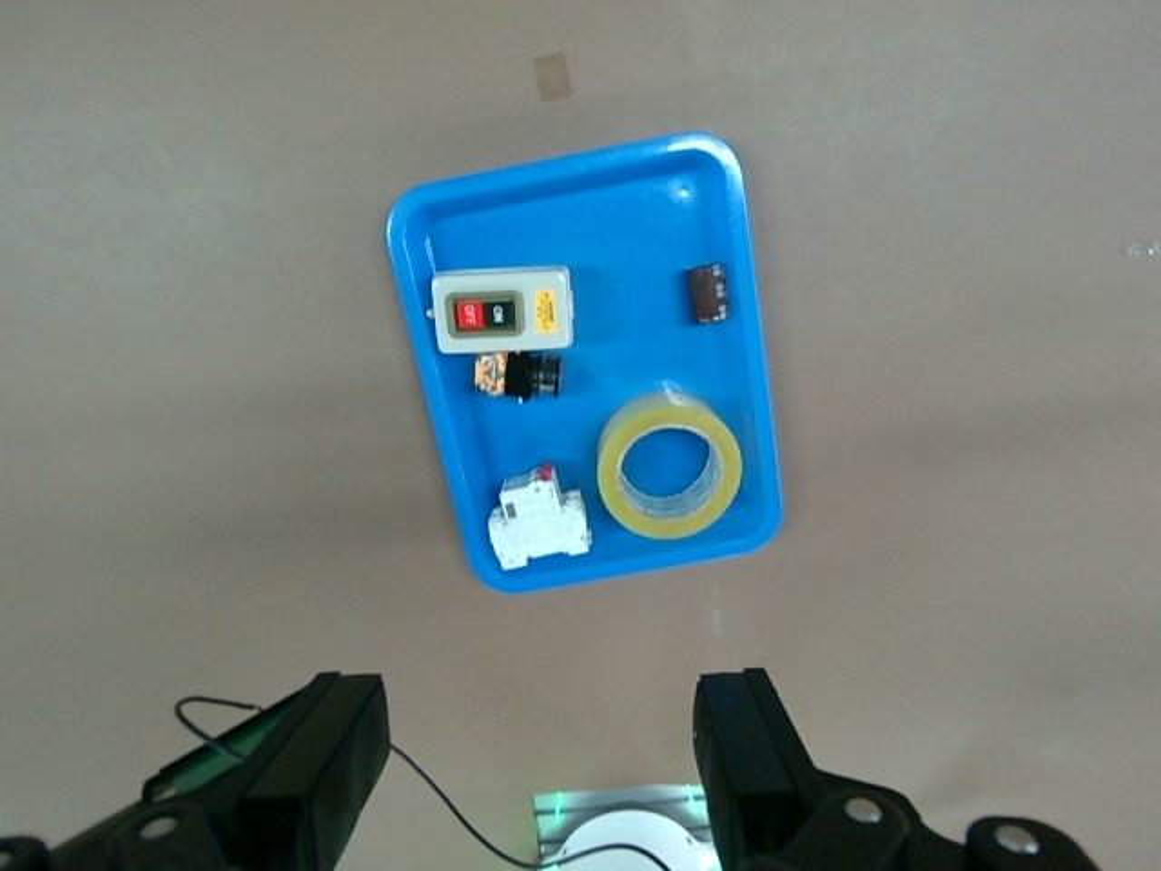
With the gripper opened to 0.4 meters, will the blue tray fit between the fingers? Return a boolean. -> True
How far away does the blue tray sit from the point where this was shot? No need to be exact. -> Around 0.53 meters.
